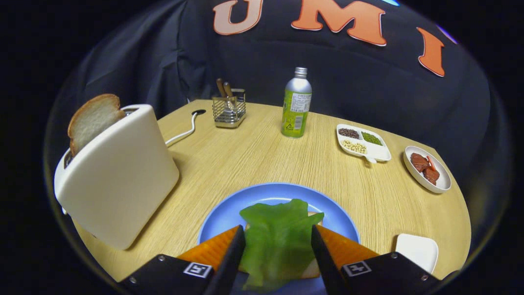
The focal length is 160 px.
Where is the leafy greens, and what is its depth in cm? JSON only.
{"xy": [278, 241], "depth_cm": 14.1}
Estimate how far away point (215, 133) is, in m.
0.386
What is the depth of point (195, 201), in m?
0.222
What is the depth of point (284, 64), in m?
0.534
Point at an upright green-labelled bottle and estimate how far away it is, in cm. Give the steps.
Pixel: (297, 104)
Edges: (283, 100), (310, 104)
Size in pixels = sqrt((310 - 283)^2 + (104 - 100)^2) = 27 px
Physical size ≈ 6.0 cm
Distance = focal length * physical size / size in pixels = 160 * 6.0 / 27 = 35.6 cm
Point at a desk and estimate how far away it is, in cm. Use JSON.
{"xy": [254, 153], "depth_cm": 33.1}
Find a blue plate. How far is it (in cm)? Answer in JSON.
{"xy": [274, 196], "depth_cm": 22.2}
